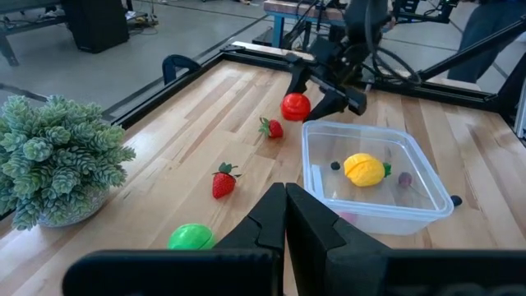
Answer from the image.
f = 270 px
the strawberry at 223,184 approach depth from the fingertips = 23.0 cm.
the red tomato at 294,104 approach depth from the fingertips = 36.9 cm.
the yellow fruit approach depth from the fingertips = 25.3 cm.
